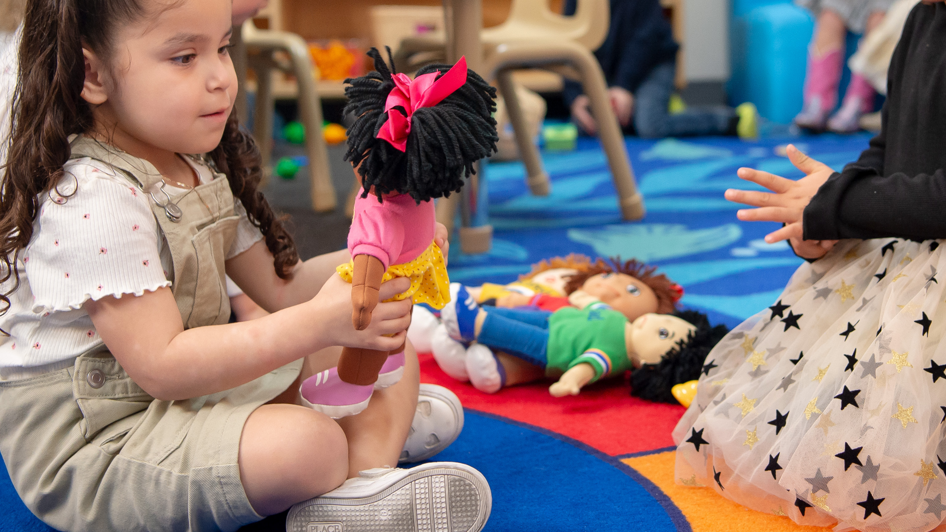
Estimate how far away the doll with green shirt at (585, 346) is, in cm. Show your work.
Opposite edges: (443, 309), (686, 337)
Actual size ≈ 29.0 cm
Size in the image = sqrt((686 - 443)^2 + (337 - 309)^2) = 245 px
Focal length ≈ 1030 px
Depth = focal length * actual size / size in the image = 1030 * 29.0 / 245 = 121.9 cm
